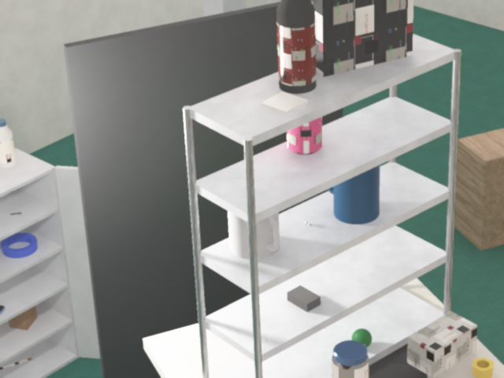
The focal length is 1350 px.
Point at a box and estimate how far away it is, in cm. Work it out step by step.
Pixel: (442, 344)
Edge pixels: (410, 364), (474, 323)
Size in pixels = sqrt((474 - 410)^2 + (364 - 323)^2) = 76 px
Actual size: about 14.7 cm
Distance = focal length * actual size / size in pixels = 1350 * 14.7 / 76 = 261.1 cm
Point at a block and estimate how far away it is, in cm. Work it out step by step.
Pixel: (303, 298)
Edge pixels: (290, 290), (317, 306)
Size in pixels = sqrt((317 - 290)^2 + (306 - 290)^2) = 31 px
Actual size: about 5.9 cm
Distance = focal length * actual size / size in pixels = 1350 * 5.9 / 31 = 256.9 cm
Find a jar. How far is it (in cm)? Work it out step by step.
Pixel: (350, 360)
Edge pixels: (331, 359), (368, 359)
Size in pixels = 368 - 331 = 37 px
Actual size: about 6.6 cm
Distance = focal length * actual size / size in pixels = 1350 * 6.6 / 37 = 240.8 cm
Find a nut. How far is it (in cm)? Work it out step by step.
Pixel: (483, 368)
Edge pixels: (472, 367), (492, 367)
Size in pixels = 492 - 472 = 20 px
Actual size: about 3.7 cm
Distance = focal length * actual size / size in pixels = 1350 * 3.7 / 20 = 249.8 cm
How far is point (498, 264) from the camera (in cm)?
457.7
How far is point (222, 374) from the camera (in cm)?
257.7
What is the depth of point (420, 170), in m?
5.170
